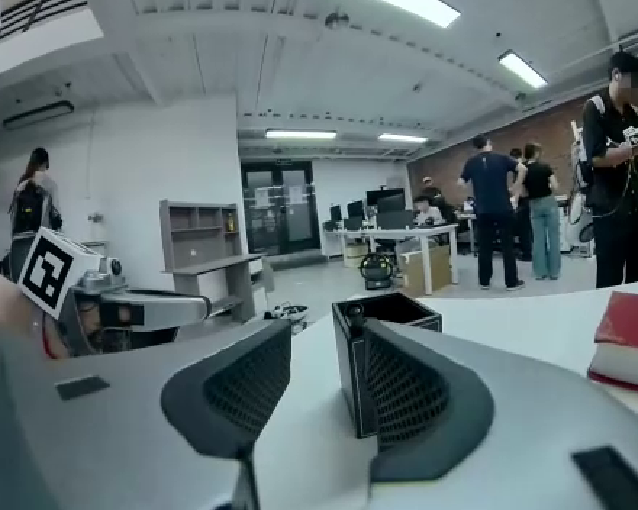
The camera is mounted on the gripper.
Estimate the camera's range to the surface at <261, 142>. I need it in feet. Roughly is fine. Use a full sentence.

In this image, the depth of the surface at <261, 142> is roughly 12 feet.

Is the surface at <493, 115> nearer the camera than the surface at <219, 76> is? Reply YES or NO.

NO

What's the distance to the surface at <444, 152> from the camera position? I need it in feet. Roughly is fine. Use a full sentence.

The distance between the lens and the surface at <444, 152> is 15 feet.

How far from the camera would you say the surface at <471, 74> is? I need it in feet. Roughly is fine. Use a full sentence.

Along the camera's viewing axis, the surface at <471, 74> is 7 feet out.

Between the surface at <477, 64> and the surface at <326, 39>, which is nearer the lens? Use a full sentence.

When the surface at <326, 39> and the surface at <477, 64> are compared by distance to the camera, the closer is the surface at <326, 39>.

